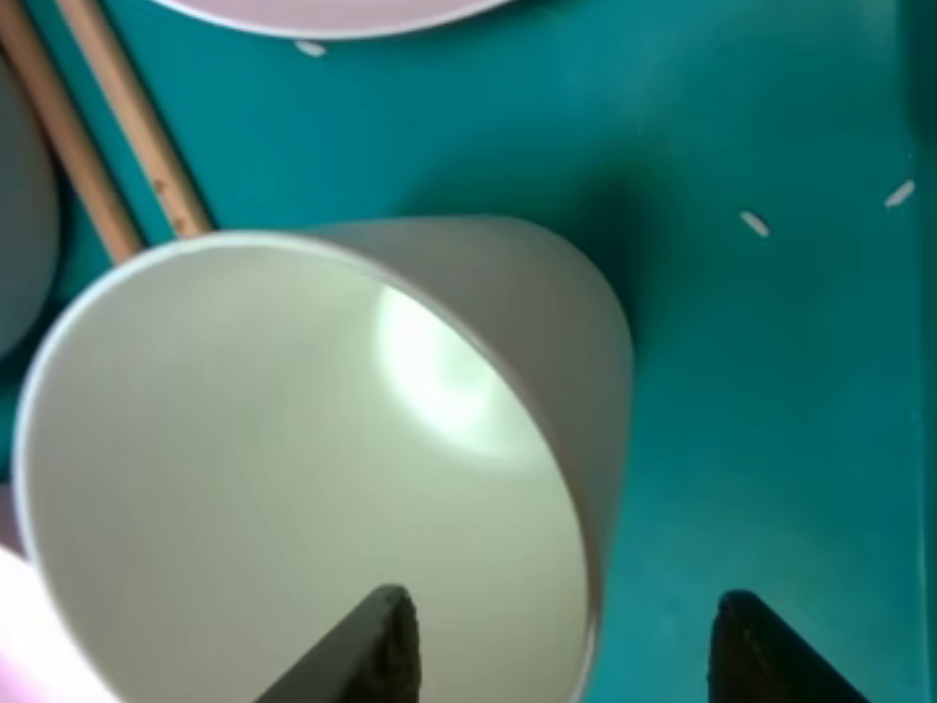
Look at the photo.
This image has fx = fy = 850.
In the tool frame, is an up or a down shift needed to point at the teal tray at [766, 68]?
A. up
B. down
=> A.
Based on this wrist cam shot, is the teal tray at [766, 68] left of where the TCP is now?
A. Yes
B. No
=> B.
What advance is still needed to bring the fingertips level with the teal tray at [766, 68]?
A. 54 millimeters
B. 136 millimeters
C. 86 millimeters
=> C.
